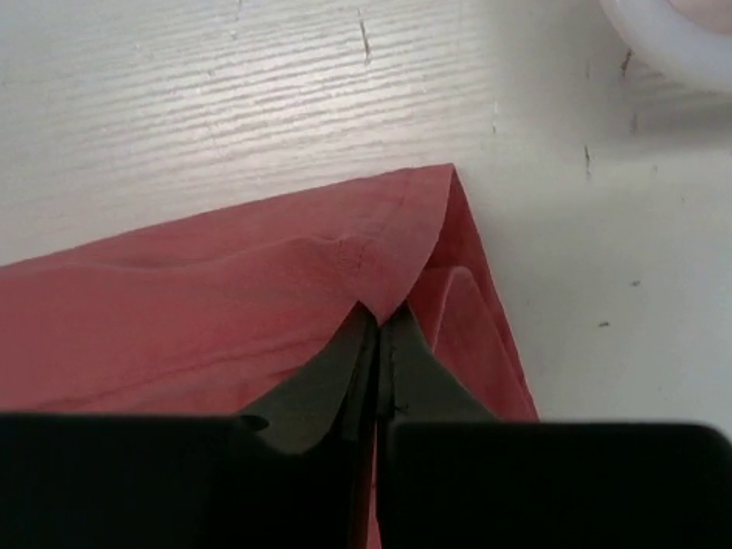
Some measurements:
(1) whats closer to the camera the surface at <616, 131> or the surface at <715, 548>
Solution: the surface at <715, 548>
(2) Could you estimate how far the surface at <194, 489> is from the camera? Roughly is fine.
Solution: 3 cm
(3) Give me the range from the camera to the surface at <560, 103>. Roughly is fine.
Solution: 24 cm
(4) How far away does the surface at <17, 45> sit from the point where this was shot? Roughly is fine.
Solution: 24 cm
